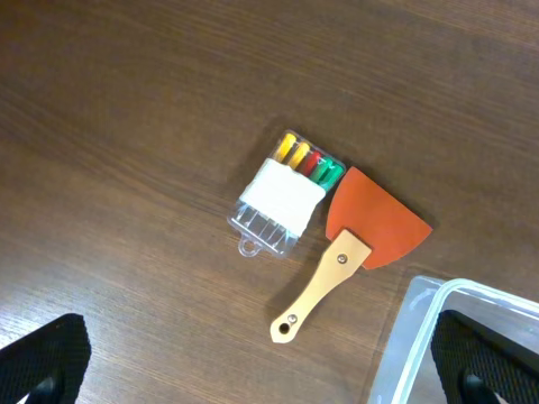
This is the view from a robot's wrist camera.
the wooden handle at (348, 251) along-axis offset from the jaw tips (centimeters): 22.6
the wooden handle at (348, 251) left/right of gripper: right
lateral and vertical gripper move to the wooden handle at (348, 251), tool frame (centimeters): right 8.2, down 12.6
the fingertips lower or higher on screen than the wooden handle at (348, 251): lower
